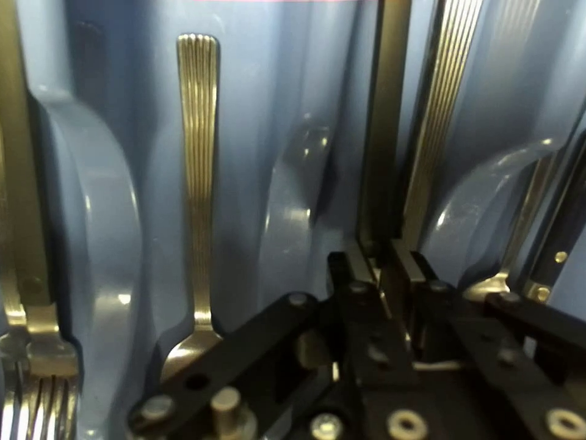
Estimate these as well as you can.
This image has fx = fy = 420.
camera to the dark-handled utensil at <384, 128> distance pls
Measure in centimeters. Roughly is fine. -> ~15 cm.
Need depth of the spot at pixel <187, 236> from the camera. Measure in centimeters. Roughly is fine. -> ~17 cm.
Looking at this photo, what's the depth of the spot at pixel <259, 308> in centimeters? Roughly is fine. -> ~18 cm.
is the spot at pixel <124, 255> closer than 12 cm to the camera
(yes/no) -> No.
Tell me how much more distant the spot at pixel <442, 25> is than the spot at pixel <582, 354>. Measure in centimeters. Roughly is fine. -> ~4 cm.
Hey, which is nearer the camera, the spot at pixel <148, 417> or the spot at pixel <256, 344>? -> The spot at pixel <148, 417>.
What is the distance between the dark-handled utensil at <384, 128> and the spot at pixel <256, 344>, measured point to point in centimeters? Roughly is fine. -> ~9 cm.
